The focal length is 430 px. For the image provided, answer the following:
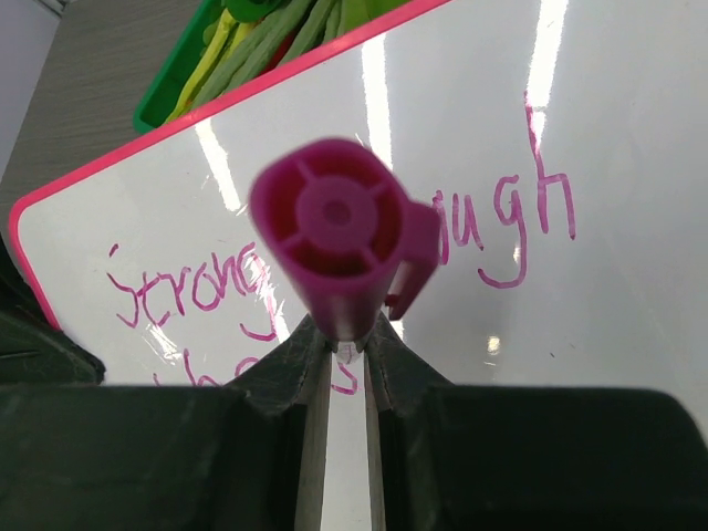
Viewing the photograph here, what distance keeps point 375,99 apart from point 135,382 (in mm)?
203

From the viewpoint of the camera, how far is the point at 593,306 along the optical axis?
0.163 meters

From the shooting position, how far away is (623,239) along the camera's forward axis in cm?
15.5

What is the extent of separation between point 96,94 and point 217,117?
1.617ft

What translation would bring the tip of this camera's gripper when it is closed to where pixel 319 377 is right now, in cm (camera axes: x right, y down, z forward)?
(-0.5, 0.5, -6.2)

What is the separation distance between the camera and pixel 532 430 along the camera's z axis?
0.105 ft

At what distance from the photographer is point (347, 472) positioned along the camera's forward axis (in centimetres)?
22.2

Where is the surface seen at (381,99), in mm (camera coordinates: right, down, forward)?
(10, -65, 168)

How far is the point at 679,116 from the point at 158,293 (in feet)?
0.770

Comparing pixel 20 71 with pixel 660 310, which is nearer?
pixel 660 310

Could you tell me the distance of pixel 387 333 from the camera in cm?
11.5

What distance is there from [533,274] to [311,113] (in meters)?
0.110

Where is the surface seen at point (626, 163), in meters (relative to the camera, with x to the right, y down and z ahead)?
(0.094, -0.035, 0.149)

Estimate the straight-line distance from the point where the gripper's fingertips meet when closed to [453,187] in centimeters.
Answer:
6.5

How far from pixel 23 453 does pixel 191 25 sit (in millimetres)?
459

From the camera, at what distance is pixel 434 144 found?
0.543 ft

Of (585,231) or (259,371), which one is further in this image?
(585,231)

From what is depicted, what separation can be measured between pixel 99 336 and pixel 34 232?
67 mm

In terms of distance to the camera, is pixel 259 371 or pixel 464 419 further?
pixel 259 371

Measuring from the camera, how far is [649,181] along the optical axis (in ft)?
0.489

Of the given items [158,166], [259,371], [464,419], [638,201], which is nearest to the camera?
[464,419]

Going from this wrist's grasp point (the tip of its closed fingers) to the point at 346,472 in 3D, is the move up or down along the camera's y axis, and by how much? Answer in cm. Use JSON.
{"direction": "down", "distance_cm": 8.9}

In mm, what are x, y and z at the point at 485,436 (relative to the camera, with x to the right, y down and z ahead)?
(10, 13, 32)

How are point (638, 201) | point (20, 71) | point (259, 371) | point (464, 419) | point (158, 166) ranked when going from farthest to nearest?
point (20, 71)
point (158, 166)
point (638, 201)
point (259, 371)
point (464, 419)

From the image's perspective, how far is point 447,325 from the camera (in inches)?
7.16

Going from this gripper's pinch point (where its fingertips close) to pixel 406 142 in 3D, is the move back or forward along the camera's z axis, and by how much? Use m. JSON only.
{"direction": "forward", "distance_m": 0.019}

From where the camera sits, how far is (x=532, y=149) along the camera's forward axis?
0.156 metres
